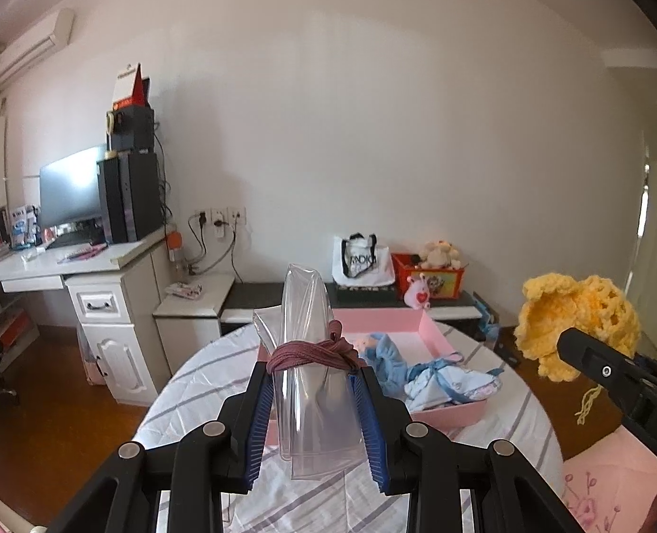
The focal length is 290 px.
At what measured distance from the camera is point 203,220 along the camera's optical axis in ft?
4.317

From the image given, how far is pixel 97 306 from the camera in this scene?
90.3 centimetres

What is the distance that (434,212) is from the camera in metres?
1.424

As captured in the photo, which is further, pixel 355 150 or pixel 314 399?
pixel 355 150

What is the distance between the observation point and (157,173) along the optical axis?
116.0cm

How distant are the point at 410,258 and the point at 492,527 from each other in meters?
1.407

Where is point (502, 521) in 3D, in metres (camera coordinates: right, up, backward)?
(0.039, -0.052, -0.037)

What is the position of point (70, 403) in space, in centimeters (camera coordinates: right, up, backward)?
(-137.6, -67.6, -101.8)

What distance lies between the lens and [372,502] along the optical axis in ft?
0.722

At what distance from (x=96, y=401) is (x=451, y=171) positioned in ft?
7.098

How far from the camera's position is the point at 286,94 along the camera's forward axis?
1.175 metres

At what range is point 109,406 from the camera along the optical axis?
1080 mm

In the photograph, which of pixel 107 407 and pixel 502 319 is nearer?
pixel 107 407

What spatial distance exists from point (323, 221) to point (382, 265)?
340 millimetres

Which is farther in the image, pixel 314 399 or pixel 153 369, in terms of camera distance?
pixel 153 369

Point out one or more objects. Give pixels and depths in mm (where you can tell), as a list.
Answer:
- white desk [74, 267]: 814 mm
- pink tray [439, 337]
- low cabinet [358, 293]: 1295 mm
- clear plastic bag [315, 421]
- striped table [302, 511]: 207 mm

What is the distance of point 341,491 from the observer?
228 millimetres

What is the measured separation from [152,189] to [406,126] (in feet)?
3.877
